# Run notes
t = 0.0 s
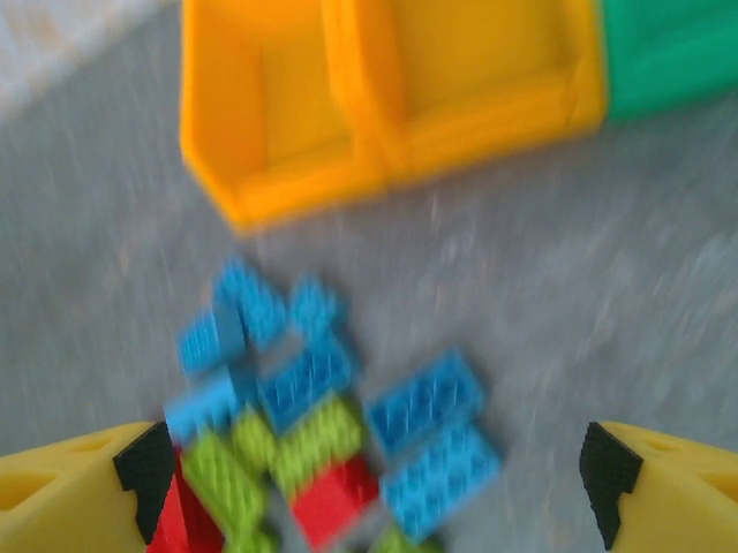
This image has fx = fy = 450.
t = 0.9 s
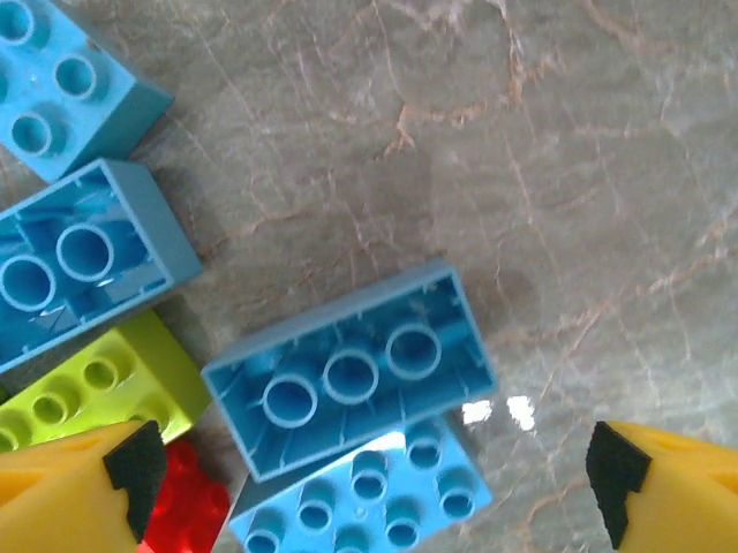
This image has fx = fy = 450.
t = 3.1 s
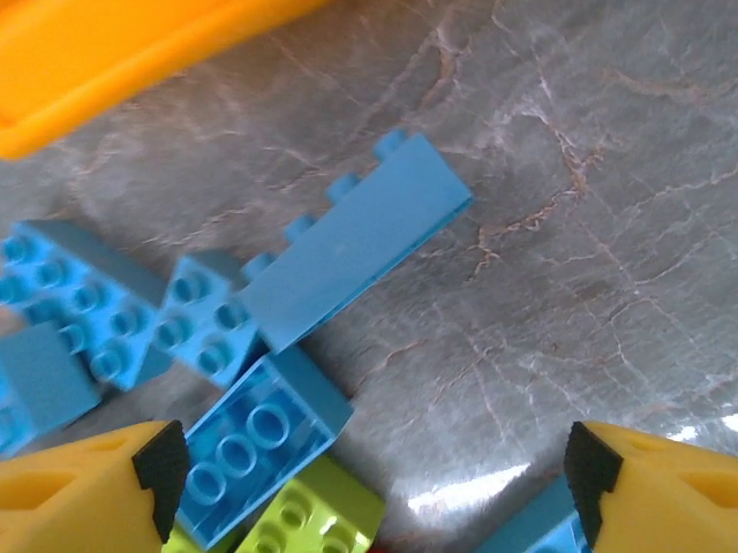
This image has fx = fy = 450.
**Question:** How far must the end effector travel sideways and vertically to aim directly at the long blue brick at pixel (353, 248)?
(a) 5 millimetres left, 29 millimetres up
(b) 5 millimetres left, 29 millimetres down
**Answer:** (a)

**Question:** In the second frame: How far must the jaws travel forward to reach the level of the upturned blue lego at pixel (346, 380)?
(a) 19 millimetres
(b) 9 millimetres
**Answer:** (a)

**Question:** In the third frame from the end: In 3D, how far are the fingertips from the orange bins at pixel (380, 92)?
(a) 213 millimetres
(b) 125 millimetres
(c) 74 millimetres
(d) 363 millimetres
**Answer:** (a)

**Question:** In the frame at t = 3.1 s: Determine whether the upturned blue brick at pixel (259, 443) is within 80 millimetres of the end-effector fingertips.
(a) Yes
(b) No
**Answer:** (a)

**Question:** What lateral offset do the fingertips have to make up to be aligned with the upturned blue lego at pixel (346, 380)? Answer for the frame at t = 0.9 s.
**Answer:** 7 millimetres left

